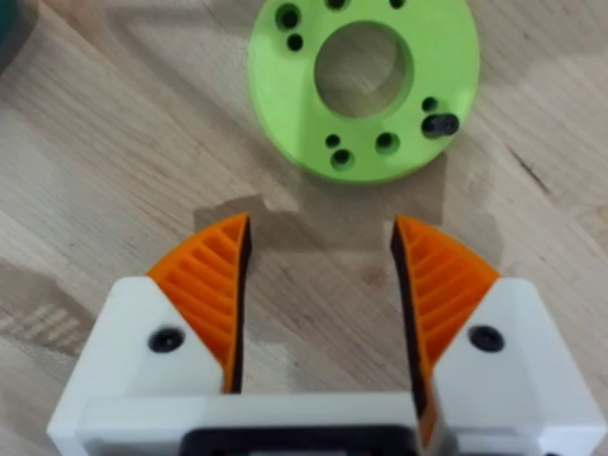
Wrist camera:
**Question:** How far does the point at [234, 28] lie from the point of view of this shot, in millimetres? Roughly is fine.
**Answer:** 188

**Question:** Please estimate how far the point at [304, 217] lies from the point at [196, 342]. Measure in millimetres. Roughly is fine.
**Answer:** 91

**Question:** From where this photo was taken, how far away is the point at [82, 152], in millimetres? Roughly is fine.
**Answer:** 210

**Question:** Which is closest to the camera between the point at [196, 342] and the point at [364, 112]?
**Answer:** point at [196, 342]

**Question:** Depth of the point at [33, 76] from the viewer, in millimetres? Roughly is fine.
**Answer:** 199

